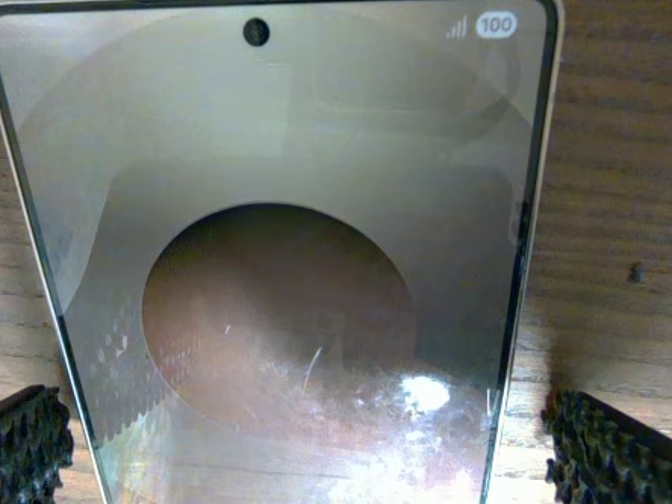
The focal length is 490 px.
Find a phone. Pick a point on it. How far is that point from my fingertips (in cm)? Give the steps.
Where the fingertips would meet: pixel (314, 418), depth ≈ 9.5 cm
Phone: pixel (276, 140), depth ≈ 6.7 cm
Ahead = object depth − fingertip depth = 6.7 − 9.5 = -2.8 cm
Right of the fingertips ≈ -0.5 cm
Down from the fingertips ≈ -4.8 cm
Total distance = √(ahead² + right² + down²) = √((-2.8)² + (-0.5)² + (-4.8)²) = 5.6 cm
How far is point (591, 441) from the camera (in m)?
0.080
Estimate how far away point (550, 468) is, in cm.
9.5
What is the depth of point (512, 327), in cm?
7.8
